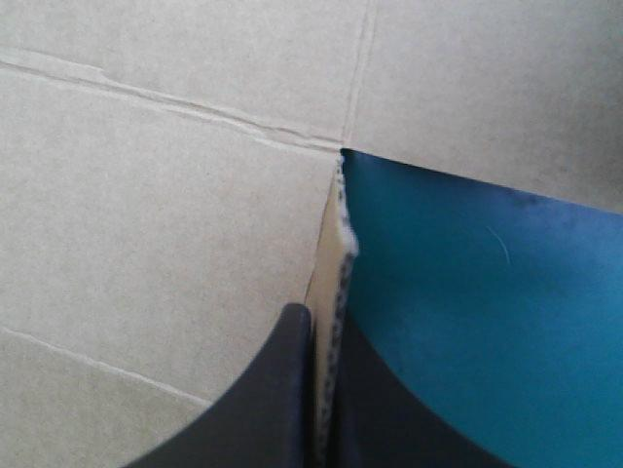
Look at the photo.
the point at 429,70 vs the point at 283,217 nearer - the point at 429,70
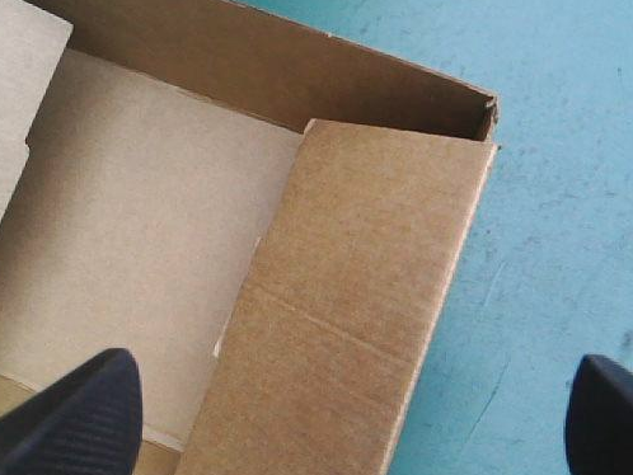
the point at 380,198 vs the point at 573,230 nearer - the point at 380,198
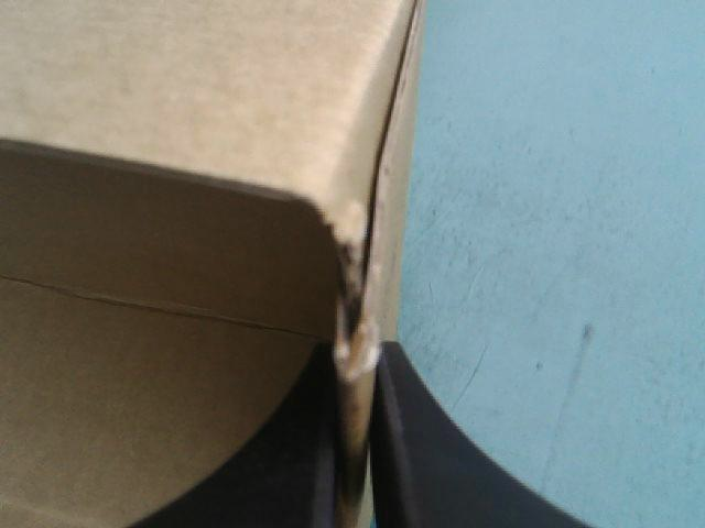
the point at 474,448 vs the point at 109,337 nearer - the point at 474,448
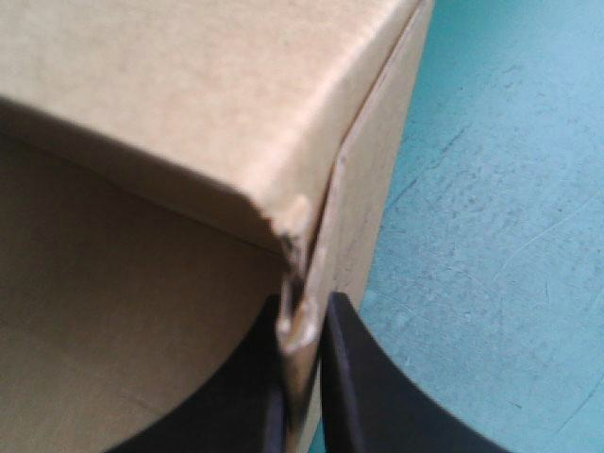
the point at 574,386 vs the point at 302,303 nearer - the point at 302,303
